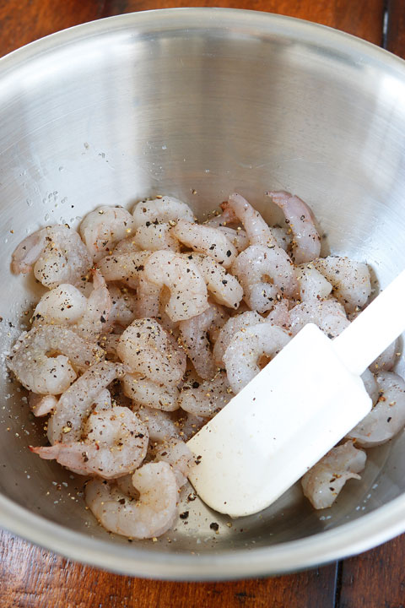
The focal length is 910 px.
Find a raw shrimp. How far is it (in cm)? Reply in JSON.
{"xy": [103, 445], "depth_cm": 44.5}
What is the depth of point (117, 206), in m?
0.554
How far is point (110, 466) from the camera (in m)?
0.439
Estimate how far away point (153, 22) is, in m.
0.512
